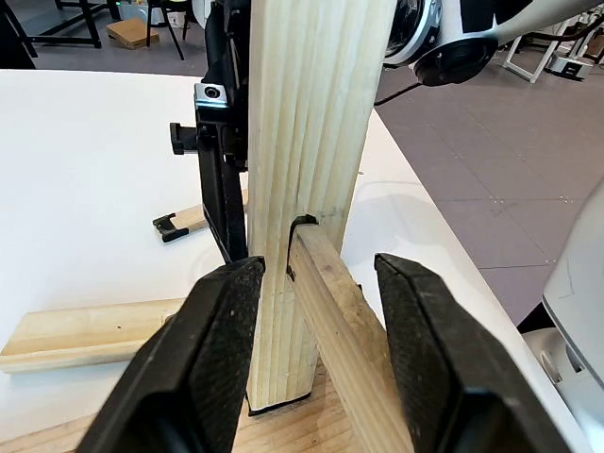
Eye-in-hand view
- camera range to the crossbar at (336, 321): 9 centimeters
- farther target (point (285, 33), point (451, 313)): point (285, 33)
- camera depth of point (305, 72): 9 centimeters
- range the crossbar at (336, 321) to point (451, 313): 4 centimeters
- farther from camera (point (308, 117) vs point (241, 375)): point (308, 117)
- nearer of point (309, 231) and point (347, 317): point (347, 317)
- distance from point (309, 231) to point (308, 117): 4 centimeters
